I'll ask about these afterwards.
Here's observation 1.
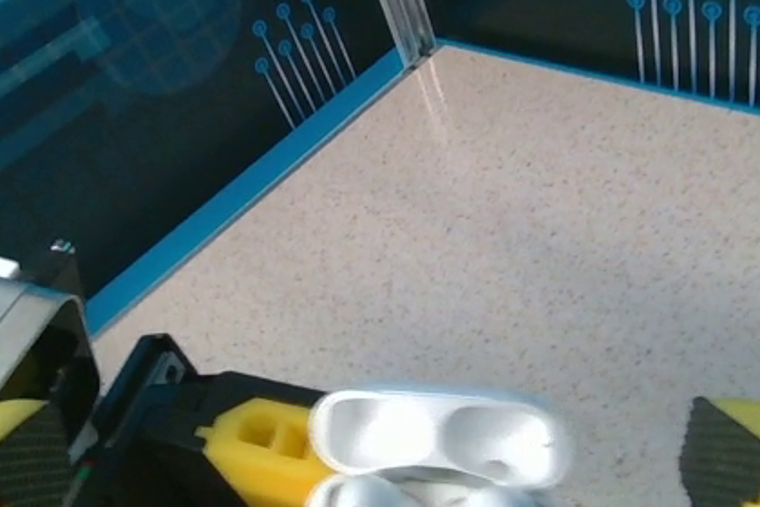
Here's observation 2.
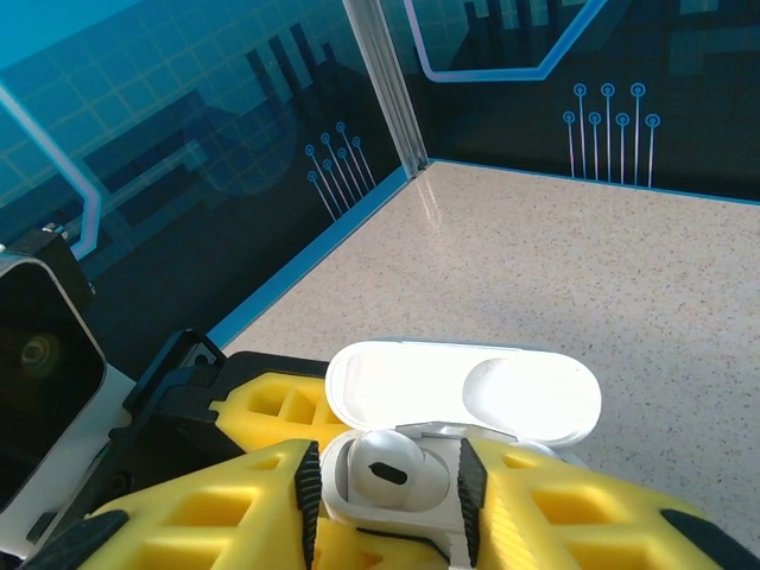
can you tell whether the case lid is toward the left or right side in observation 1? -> right
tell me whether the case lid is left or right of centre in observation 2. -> right
